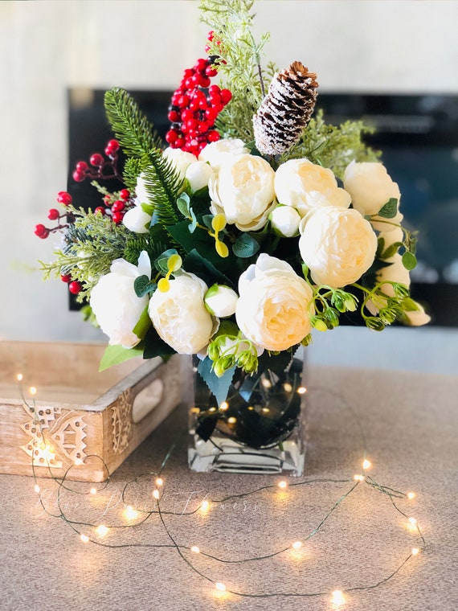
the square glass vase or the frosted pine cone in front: the frosted pine cone
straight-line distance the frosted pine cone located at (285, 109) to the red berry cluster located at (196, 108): 12.0 cm
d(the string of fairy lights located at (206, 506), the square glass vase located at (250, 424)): 10.3 cm
